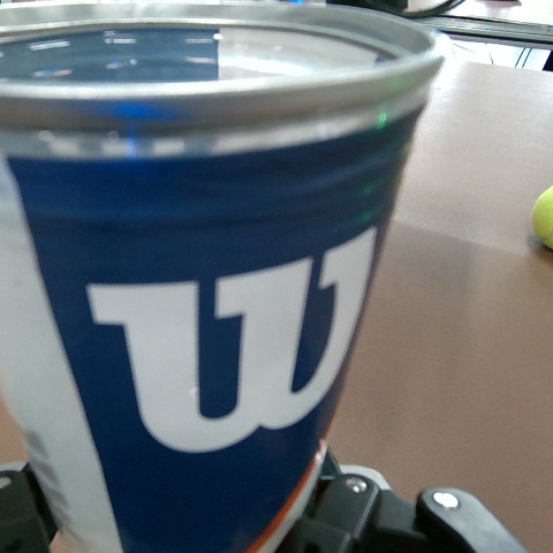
Q: From where this photo was taken, how far away is the can @ [191, 300]?
Options: 62 millimeters | 121 millimeters
A: 62 millimeters
Q: how far sideways is the can @ [191, 300] from the tool tip
A: right by 7 millimeters
